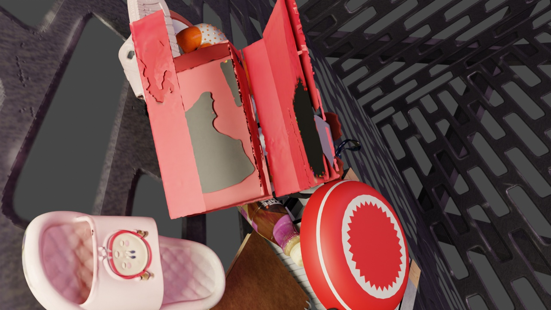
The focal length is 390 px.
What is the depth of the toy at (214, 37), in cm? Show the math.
Endpoints: (176, 33), (249, 78)
Physical size ≈ 16.6 cm
Size in pixels = sqrt((249 - 176)^2 + (78 - 33)^2) = 86 px
Distance from the camera = focal length * physical size / size in pixels = 390 * 16.6 / 86 = 75.3 cm
